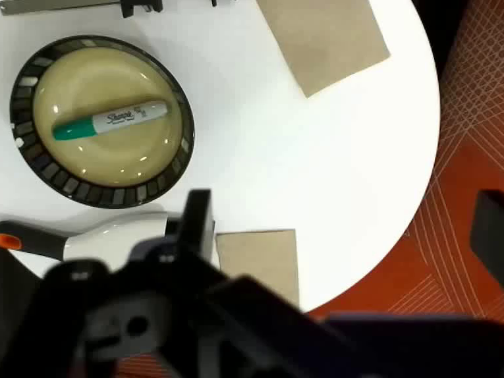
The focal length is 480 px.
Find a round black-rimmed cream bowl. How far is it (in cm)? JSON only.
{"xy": [117, 158], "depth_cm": 59.3}
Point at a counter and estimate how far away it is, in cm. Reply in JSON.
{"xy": [285, 158], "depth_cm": 61.0}
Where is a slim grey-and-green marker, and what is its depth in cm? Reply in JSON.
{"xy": [110, 120], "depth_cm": 55.4}
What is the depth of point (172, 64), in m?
0.554
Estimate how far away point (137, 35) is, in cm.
54.0
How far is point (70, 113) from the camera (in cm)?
56.2
